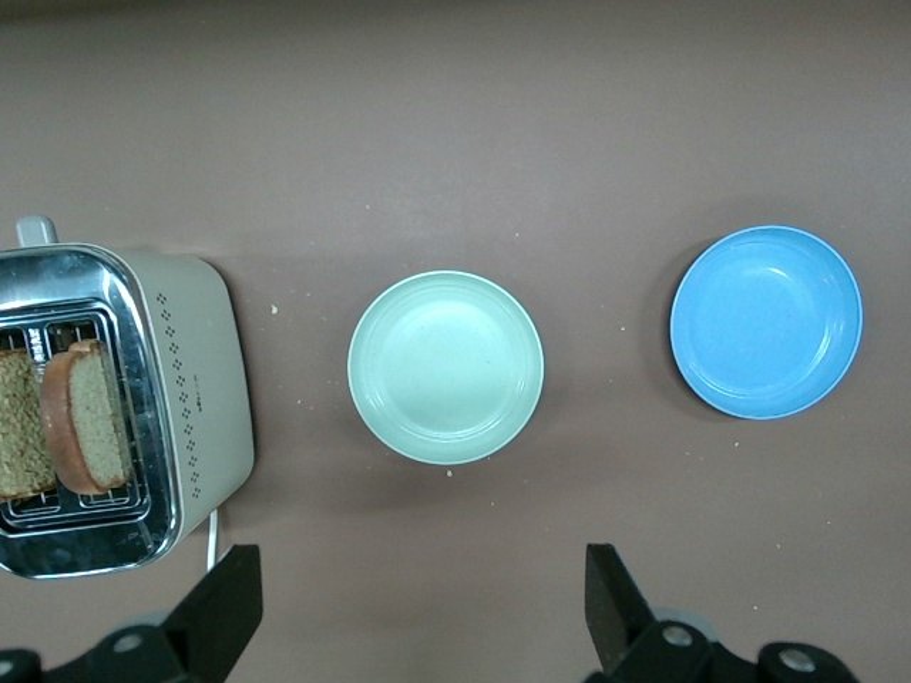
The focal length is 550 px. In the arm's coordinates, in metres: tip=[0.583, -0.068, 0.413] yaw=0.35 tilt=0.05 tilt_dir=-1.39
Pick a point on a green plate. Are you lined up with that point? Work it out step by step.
Green plate: pixel (444, 355)
Where the gripper would land: (453, 354)
Gap right in the picture ≈ -0.009 m
Gap up in the picture ≈ 0.000 m
Picture right, in the arm's axes = (cos(yaw), sin(yaw)) = (cos(0.35), sin(0.35)) = (0.939, 0.343)
Picture up, in the arm's axes = (-sin(yaw), cos(yaw)) = (-0.343, 0.939)
Move = gap right · picture right + gap up · picture up = -0.009 · (0.939, 0.343) + 0.000 · (-0.343, 0.939) = (-0.008, -0.003) m
New position = tip + move = (0.583, -0.068) + (-0.008, -0.003) = (0.575, -0.071) m
Length of the move = √((-0.008)² + (-0.003)²) = 0.009 m
Lined up (within 0.02 m)? 0.009 < 0.02, so yes
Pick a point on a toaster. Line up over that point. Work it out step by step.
Toaster: pixel (160, 312)
Where the gripper would land: (453, 354)
Gap right in the picture ≈ -0.223 m
Gap up in the picture ≈ 0.060 m
Picture right, in the arm's axes = (cos(yaw), sin(yaw)) = (cos(0.35), sin(0.35)) = (0.939, 0.343)
Picture up, in the arm's axes = (-sin(yaw), cos(yaw)) = (-0.343, 0.939)
Move = gap right · picture right + gap up · picture up = -0.223 · (0.939, 0.343) + 0.060 · (-0.343, 0.939) = (-0.230, -0.020) m
New position = tip + move = (0.583, -0.068) + (-0.230, -0.020) = (0.353, -0.088) m
Length of the move = √((-0.230)² + (-0.020)²) = 0.231 m
Lined up to begin with (within 0.02 m)? 0.231 ≥ 0.02, so no
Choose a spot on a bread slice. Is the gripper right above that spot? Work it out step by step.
Bread slice: pixel (80, 399)
Where the gripper would land: (453, 354)
Gap right in the picture ≈ -0.248 m
Gap up in the picture ≈ 0.006 m, after correcting for the viewing angle (in raw pixels, the point is below the landing spot)
Picture right, in the arm's axes = (cos(yaw), sin(yaw)) = (cos(0.35), sin(0.35)) = (0.939, 0.343)
Picture up, in the arm's axes = (-sin(yaw), cos(yaw)) = (-0.343, 0.939)
Move = gap right · picture right + gap up · picture up = -0.248 · (0.939, 0.343) + 0.006 · (-0.343, 0.939) = (-0.235, -0.079) m
New position = tip + move = (0.583, -0.068) + (-0.235, -0.079) = (0.348, -0.147) m
Length of the move = √((-0.235)² + (-0.079)²) = 0.248 m
Lined up (within 0.02 m)? 0.248 ≥ 0.02, so no
